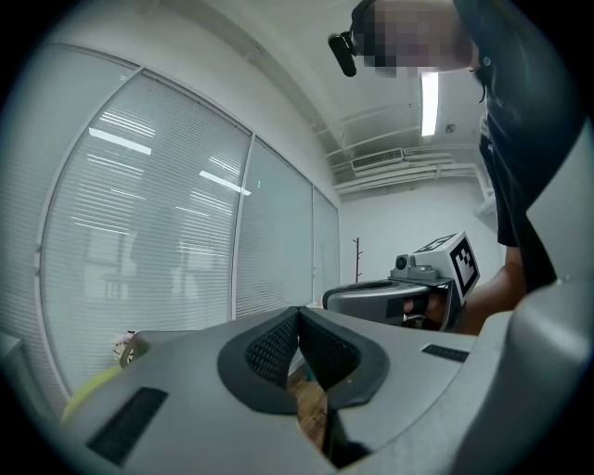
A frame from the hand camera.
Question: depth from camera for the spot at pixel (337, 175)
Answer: Close to 2.92 meters.

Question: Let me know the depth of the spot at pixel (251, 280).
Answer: That's 1.00 meters.

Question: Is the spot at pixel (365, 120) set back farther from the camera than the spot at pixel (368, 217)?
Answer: No

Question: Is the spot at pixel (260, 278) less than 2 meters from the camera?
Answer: Yes

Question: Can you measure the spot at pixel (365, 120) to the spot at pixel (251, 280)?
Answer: It's about 2.83 meters.

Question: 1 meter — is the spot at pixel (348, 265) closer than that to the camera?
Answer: No

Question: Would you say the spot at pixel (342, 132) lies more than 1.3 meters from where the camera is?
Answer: Yes

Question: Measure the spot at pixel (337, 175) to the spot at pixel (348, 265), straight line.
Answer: Roughly 1.97 meters in a straight line.

